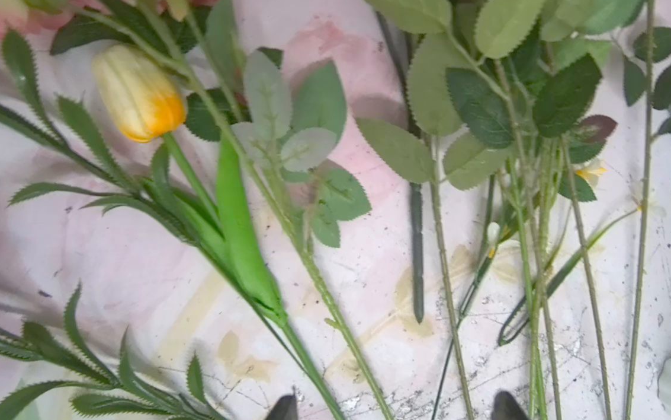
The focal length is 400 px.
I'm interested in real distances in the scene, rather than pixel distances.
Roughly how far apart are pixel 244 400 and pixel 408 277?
12.2 cm

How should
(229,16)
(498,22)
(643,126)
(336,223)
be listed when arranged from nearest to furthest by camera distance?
1. (498,22)
2. (229,16)
3. (336,223)
4. (643,126)

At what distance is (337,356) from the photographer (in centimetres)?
26.5

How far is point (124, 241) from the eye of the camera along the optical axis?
23.4cm

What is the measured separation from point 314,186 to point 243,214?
0.04 m

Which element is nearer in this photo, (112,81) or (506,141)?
(112,81)

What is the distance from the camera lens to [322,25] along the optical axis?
247 mm

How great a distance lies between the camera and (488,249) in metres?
0.27

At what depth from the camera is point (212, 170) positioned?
238mm

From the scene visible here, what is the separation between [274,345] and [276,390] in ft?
0.09

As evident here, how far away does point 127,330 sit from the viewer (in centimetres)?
23.7

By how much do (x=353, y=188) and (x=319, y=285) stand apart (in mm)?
60

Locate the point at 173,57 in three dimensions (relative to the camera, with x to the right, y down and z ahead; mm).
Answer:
(-76, -69, 202)

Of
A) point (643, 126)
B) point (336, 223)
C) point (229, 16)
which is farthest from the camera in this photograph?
point (643, 126)

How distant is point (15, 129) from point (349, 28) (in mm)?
175

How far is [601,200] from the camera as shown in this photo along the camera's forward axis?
306mm

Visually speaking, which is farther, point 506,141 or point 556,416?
point 556,416

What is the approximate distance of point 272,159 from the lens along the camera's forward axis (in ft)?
0.68

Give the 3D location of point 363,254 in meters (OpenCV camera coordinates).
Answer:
(0.020, 0.027, 0.263)

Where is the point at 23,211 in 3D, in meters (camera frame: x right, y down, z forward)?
(-0.152, 0.000, 0.224)

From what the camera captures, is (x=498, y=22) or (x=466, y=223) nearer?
(x=498, y=22)

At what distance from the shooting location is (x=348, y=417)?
0.27 m

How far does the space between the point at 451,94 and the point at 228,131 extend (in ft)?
0.42
